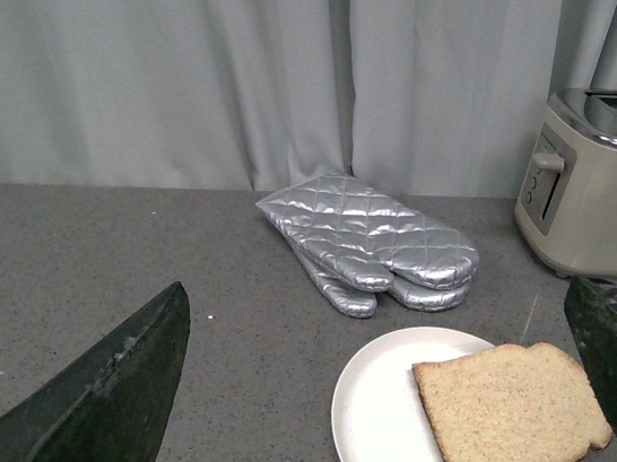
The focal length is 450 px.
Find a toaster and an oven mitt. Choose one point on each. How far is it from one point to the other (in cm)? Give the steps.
Toaster: pixel (605, 200), depth ≈ 46.1 cm
Oven mitt: pixel (356, 234), depth ≈ 55.6 cm
Difference across the image ≈ 25.4 cm
Depth difference = 55.6 − 46.1 = 9.5 cm
Distance = √(difference across the image² + depth difference²) = √(25.4² + 9.5²) = 27.1 cm
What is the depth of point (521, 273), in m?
0.54
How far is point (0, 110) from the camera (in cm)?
63.3
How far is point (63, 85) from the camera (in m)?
0.62
